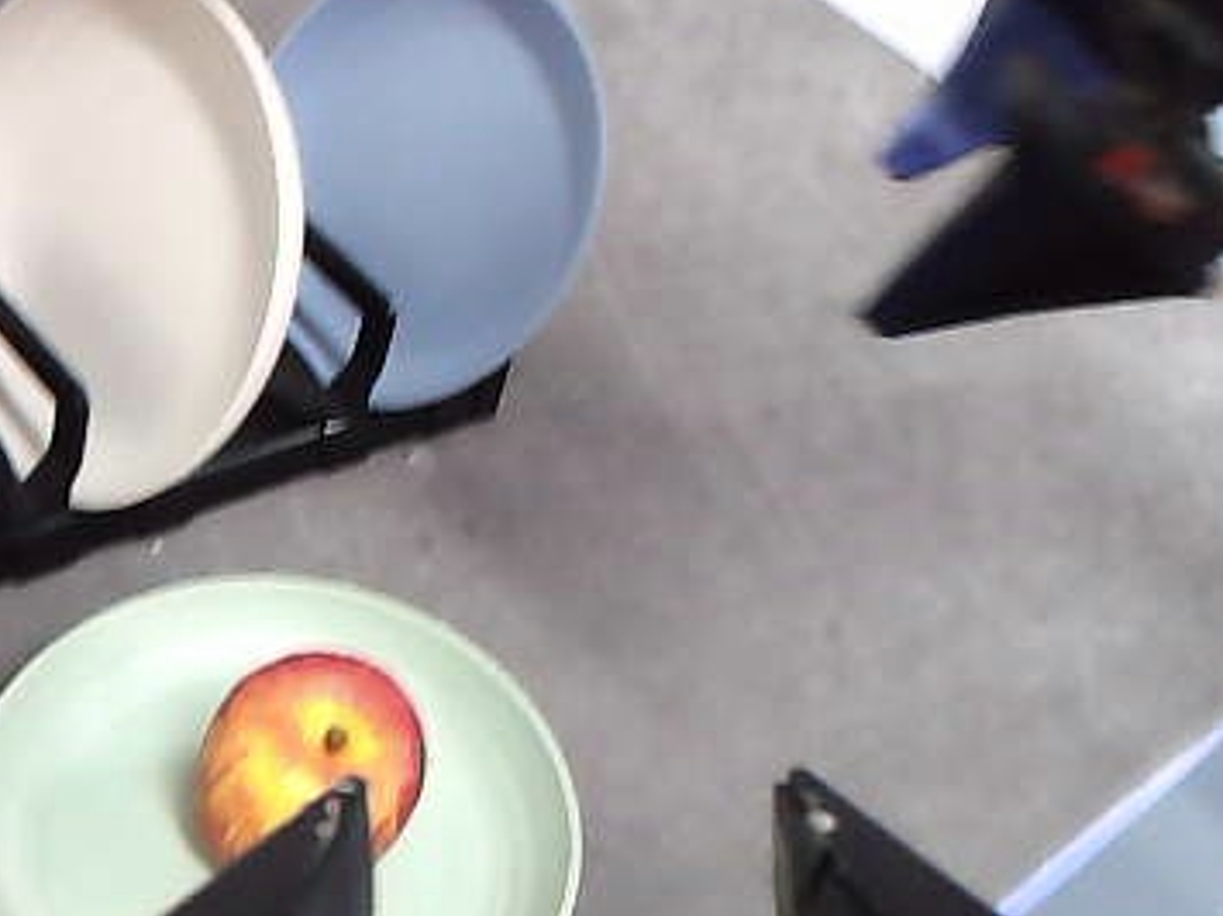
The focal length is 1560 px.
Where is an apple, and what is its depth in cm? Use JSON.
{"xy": [318, 717], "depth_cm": 50.0}
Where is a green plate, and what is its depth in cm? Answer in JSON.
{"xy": [74, 810], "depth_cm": 51.5}
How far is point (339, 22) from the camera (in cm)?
70.0
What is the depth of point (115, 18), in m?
0.591
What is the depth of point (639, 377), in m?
0.775
